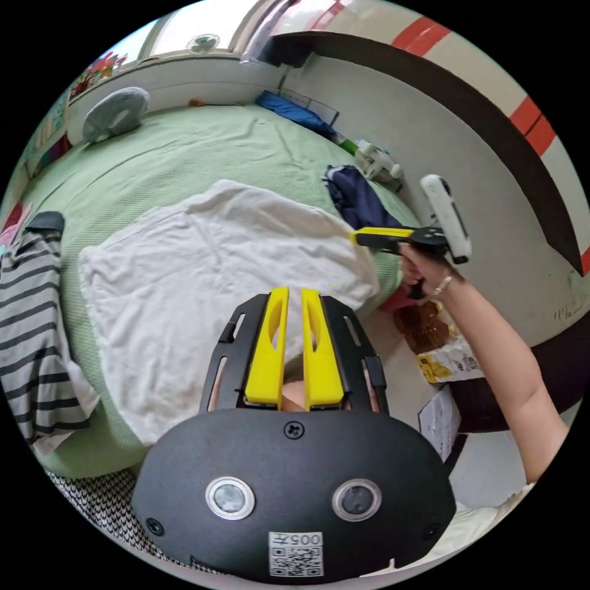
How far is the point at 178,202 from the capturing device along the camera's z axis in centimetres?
32.4

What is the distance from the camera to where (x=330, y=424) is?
0.157 ft

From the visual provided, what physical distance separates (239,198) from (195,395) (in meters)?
0.42

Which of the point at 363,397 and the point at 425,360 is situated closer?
the point at 363,397

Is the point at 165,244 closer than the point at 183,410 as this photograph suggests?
No

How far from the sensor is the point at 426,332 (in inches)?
40.73

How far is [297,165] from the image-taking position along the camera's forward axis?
21.25 inches

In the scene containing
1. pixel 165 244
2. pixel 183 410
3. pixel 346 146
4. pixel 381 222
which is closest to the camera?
pixel 183 410

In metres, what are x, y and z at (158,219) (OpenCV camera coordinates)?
(-0.315, -0.176, 0.289)

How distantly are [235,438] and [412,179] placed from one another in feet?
4.32

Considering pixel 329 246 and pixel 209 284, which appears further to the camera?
pixel 329 246

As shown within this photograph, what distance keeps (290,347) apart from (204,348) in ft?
0.49

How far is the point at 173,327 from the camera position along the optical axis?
0.24 metres

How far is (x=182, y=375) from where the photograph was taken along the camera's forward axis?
0.751 ft

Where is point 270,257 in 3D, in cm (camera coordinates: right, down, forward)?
(-5.6, -8.2, 34.6)

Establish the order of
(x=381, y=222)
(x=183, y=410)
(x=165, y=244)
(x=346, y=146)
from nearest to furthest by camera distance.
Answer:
(x=183, y=410) → (x=165, y=244) → (x=381, y=222) → (x=346, y=146)

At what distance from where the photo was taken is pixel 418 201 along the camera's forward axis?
837 mm

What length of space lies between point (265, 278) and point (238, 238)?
0.357 ft

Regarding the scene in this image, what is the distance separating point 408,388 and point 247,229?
1447mm

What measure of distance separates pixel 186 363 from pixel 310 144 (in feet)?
3.52

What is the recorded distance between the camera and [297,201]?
444 millimetres

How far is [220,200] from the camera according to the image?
34.6 cm

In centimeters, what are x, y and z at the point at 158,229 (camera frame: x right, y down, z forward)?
(-30.2, -14.8, 28.3)
